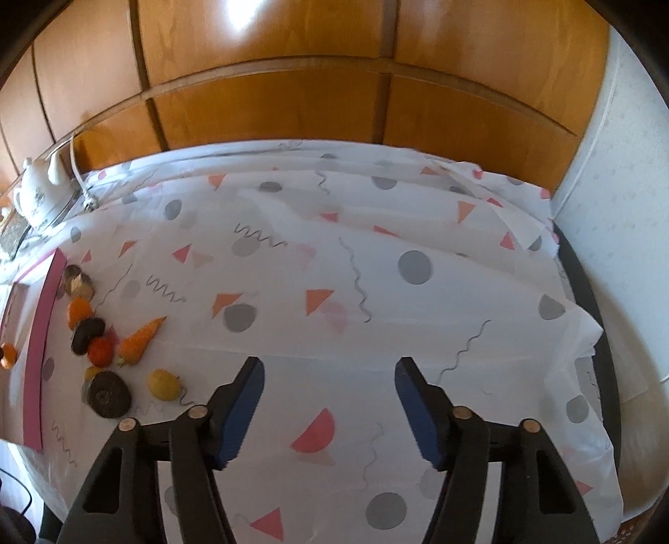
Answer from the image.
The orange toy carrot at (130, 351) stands 1.7 cm high.
